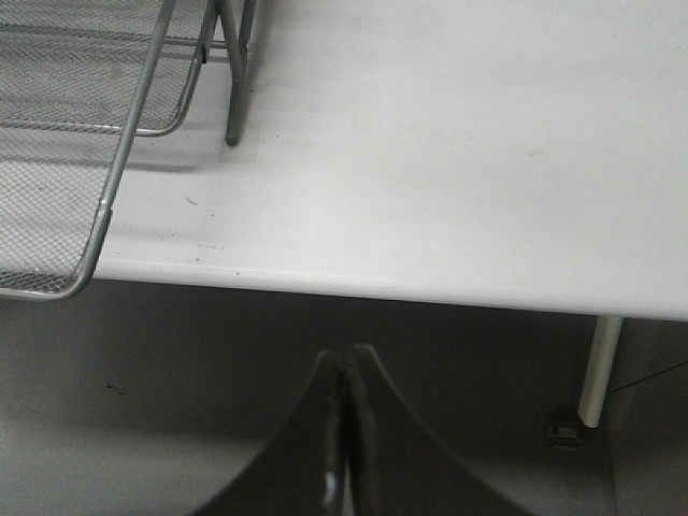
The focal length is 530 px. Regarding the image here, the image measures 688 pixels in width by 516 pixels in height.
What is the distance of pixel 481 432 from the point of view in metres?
1.04

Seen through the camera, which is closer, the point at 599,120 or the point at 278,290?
the point at 278,290

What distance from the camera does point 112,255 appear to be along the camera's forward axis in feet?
1.28

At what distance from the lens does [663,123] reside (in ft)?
1.42

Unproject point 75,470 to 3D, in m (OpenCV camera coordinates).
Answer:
(-0.510, 0.433, 1.030)

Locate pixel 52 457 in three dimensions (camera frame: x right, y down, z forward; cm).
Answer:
(-56.2, 41.3, 104.1)

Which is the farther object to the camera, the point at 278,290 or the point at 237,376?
the point at 237,376

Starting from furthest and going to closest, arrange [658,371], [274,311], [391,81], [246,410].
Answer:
[274,311] → [246,410] → [658,371] → [391,81]

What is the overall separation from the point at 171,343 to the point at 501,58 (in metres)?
0.90

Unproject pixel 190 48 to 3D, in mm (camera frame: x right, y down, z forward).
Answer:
(-121, -159, 431)

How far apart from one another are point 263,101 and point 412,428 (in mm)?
403

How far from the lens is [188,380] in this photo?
109.3cm

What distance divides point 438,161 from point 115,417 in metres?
0.93

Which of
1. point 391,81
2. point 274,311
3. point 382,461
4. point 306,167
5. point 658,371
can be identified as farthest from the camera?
point 274,311

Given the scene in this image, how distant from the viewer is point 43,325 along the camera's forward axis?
1.15 metres

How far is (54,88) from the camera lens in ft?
1.44

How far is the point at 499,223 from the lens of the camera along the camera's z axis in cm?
39.6

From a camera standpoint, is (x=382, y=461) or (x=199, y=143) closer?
(x=382, y=461)

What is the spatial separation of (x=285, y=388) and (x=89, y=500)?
0.41 m

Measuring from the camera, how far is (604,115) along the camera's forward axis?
436 mm

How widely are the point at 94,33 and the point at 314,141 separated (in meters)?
0.21

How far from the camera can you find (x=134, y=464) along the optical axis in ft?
3.38

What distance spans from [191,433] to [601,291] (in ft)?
2.94
